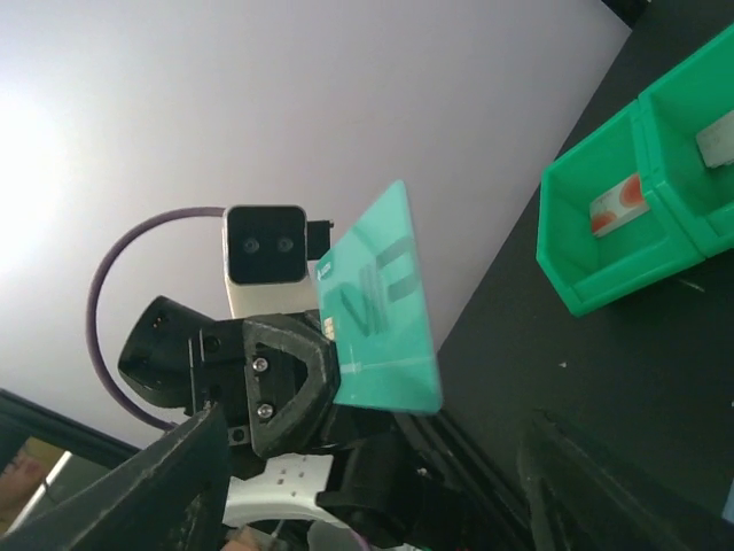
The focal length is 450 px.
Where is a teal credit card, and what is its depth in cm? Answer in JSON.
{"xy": [373, 309], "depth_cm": 12.8}
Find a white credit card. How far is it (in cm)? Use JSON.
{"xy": [715, 140], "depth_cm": 40.7}
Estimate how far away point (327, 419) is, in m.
0.183
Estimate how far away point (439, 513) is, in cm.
40.4
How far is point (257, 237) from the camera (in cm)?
23.4
